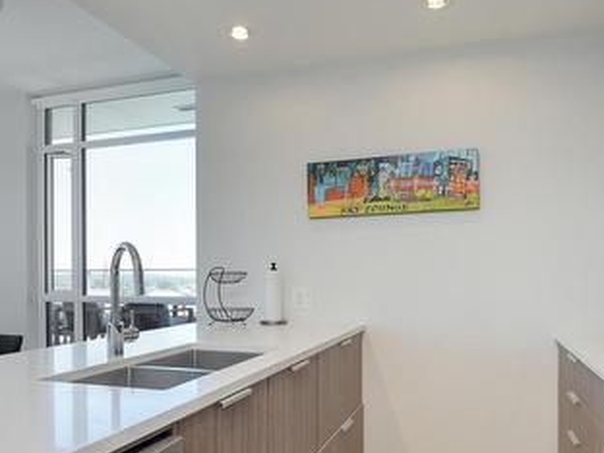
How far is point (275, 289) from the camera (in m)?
2.738
